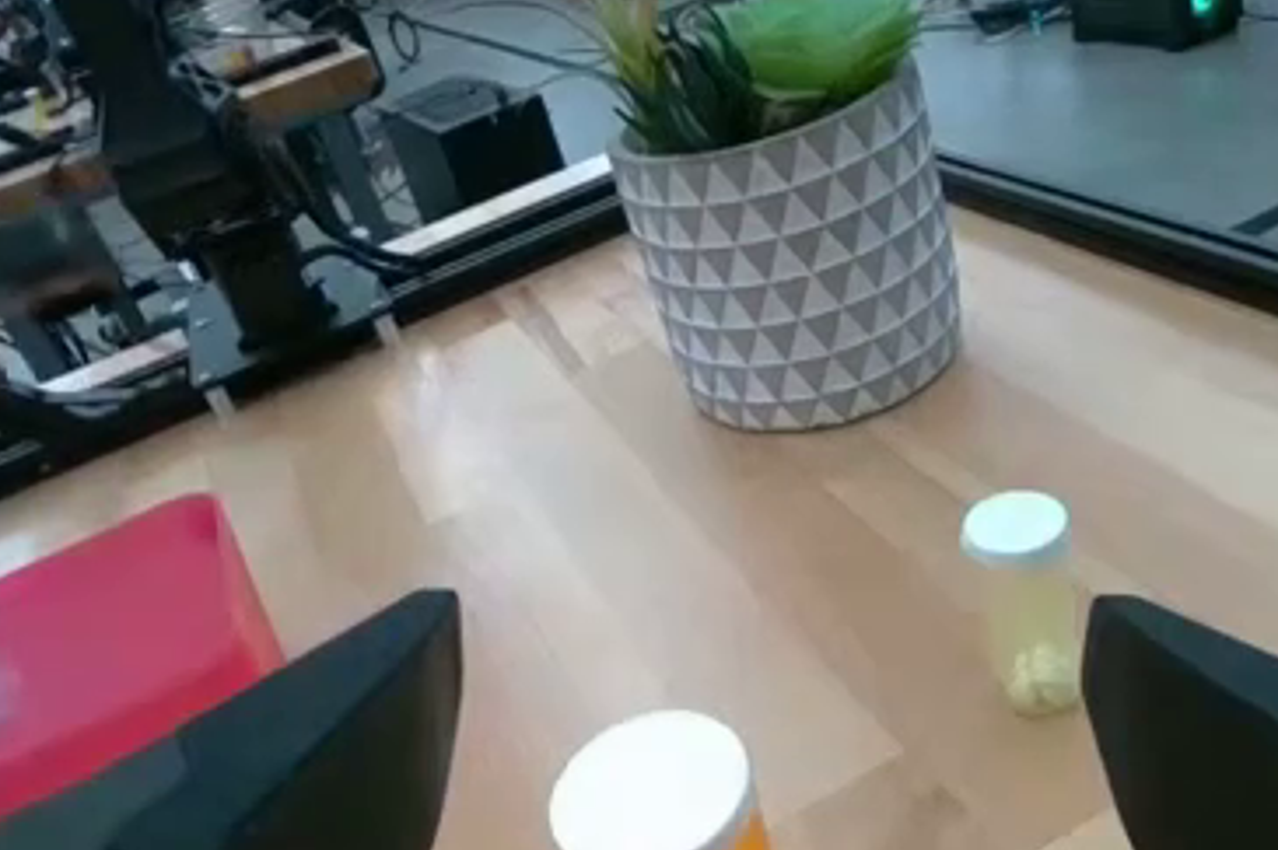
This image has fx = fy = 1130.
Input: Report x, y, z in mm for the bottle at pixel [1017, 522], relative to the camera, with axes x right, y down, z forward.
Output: (90, 18, 295)
